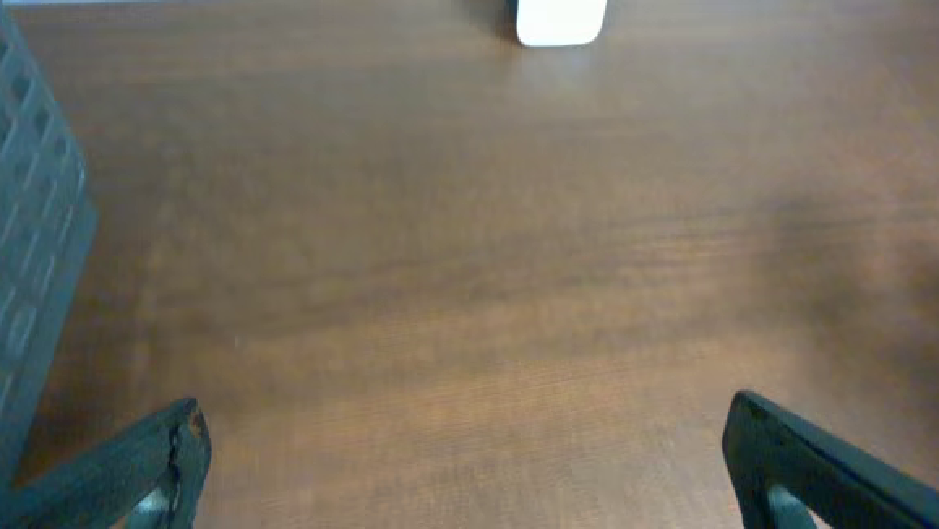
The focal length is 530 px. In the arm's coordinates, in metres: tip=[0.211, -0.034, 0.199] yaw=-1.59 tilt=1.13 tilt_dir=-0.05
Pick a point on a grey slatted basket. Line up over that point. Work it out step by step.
Grey slatted basket: pixel (20, 203)
Where the gripper would land: below the image
Error right in the image ≈ -0.234 m
Error up in the image ≈ 0.155 m
Image right, in the arm's axes = (cos(yaw), sin(yaw)) = (cos(-1.59), sin(-1.59)) = (-0.019, -1.000)
Image up, in the arm's axes = (-sin(yaw), cos(yaw)) = (1.000, -0.019)
Move = error right × image right + error up × image up = -0.234 × (-0.019, -1.000) + 0.155 × (1.000, -0.019) = (0.159, 0.231) m
Target = tip + move = (0.211, -0.034) + (0.159, 0.231) = (0.370, 0.197) m
Distance to move = √(0.159² + 0.231²) = 0.280 m
Already lined up (within 0.02 m)? 0.280 ≥ 0.02, so no
